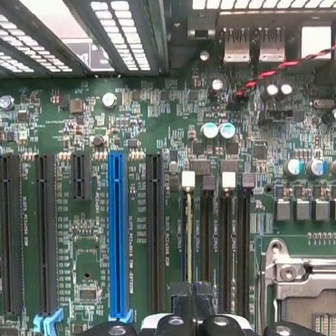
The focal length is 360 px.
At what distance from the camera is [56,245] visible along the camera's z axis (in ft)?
0.665

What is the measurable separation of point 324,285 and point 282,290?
0.075 ft

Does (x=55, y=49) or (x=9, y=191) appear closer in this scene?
(x=55, y=49)

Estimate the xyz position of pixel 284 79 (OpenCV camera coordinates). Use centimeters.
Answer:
(6.4, -4.9, 19.5)

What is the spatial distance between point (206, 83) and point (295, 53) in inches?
1.90

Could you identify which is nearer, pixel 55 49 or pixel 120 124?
pixel 55 49

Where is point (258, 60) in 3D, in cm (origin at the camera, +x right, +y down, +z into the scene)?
(4.9, -5.8, 19.1)

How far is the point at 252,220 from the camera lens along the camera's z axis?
19.9 centimetres

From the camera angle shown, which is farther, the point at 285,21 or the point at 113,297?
the point at 113,297

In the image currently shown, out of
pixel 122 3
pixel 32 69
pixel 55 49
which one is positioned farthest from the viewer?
pixel 32 69

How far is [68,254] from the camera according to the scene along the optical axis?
20.3cm

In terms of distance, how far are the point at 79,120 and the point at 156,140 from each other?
0.147ft

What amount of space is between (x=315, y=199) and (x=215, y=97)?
79 mm

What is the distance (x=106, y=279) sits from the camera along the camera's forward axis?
0.203 m

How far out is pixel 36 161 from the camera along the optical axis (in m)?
0.193

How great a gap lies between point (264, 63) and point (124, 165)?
0.297 feet

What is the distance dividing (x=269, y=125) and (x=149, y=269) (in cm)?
10.4

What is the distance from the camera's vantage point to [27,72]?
187 mm

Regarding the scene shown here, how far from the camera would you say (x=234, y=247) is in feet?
0.650

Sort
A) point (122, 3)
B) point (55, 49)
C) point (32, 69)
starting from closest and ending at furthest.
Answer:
point (122, 3) < point (55, 49) < point (32, 69)

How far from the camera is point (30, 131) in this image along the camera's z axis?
0.663ft

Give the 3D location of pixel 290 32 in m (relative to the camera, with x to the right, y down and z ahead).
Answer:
(0.061, -0.068, 0.178)

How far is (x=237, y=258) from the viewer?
19.8 centimetres
